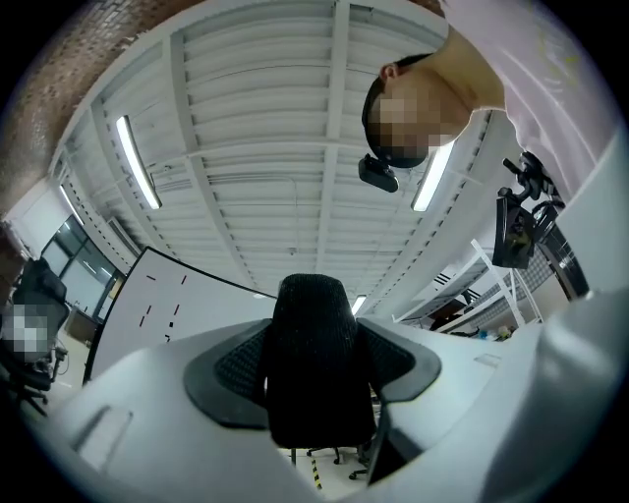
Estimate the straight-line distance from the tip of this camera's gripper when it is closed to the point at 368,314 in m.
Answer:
5.430

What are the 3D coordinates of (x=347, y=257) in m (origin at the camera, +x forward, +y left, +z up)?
(2.684, -0.649, -0.153)

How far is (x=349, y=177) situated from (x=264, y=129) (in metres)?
1.050

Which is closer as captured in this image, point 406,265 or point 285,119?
point 285,119

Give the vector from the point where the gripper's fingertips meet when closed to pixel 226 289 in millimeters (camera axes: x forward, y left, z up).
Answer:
(802, 591, -218)

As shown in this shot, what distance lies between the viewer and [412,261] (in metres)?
2.758

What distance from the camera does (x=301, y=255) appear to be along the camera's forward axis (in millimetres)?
2651

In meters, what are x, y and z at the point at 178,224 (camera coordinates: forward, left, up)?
(2.041, 2.322, 0.438)

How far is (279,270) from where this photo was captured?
3005 millimetres

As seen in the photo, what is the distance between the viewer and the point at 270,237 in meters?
2.300

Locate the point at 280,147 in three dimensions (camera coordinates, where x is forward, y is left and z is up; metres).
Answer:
(1.355, 0.330, 1.066)

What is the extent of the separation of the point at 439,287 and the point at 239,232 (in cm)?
548.2

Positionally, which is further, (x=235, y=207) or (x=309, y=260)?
(x=309, y=260)

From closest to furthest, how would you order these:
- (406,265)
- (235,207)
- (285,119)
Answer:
(285,119), (235,207), (406,265)

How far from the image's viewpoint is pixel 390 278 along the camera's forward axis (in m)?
2.996

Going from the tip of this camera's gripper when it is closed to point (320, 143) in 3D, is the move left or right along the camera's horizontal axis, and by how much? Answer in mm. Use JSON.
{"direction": "right", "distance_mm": 69}

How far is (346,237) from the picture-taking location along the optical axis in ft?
7.538

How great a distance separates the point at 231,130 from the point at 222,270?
278.8 centimetres

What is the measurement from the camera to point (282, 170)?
1.538m

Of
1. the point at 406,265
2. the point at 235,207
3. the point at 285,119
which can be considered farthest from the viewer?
the point at 406,265

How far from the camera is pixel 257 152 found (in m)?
1.376

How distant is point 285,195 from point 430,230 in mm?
2218

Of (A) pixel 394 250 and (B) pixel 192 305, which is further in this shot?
(A) pixel 394 250

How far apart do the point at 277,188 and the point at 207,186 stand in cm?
90.6

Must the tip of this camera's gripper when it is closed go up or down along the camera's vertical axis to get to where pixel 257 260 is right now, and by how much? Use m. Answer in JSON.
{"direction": "down", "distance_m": 0.164}

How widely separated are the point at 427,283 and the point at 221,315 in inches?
140.20

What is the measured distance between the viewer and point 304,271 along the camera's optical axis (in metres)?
3.019
